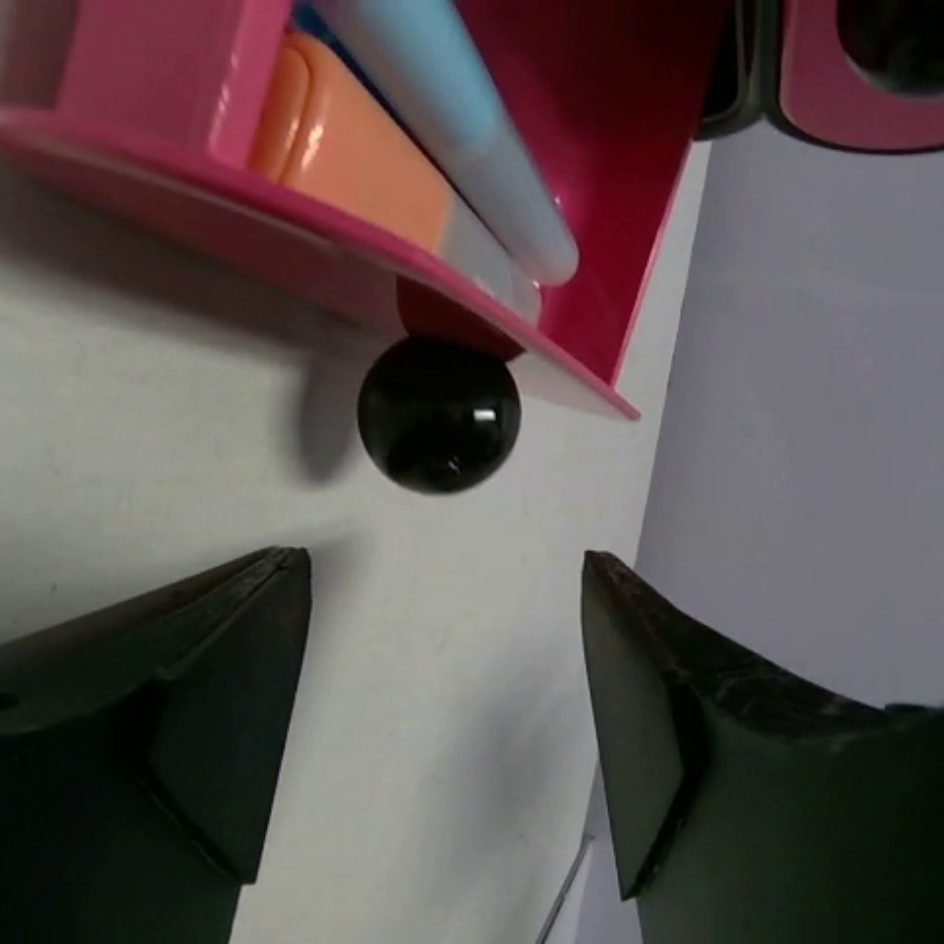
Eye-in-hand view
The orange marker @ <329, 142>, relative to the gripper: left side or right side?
left
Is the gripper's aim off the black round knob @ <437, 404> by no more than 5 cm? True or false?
true
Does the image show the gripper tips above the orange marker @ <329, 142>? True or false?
false
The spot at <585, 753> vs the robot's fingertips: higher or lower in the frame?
lower
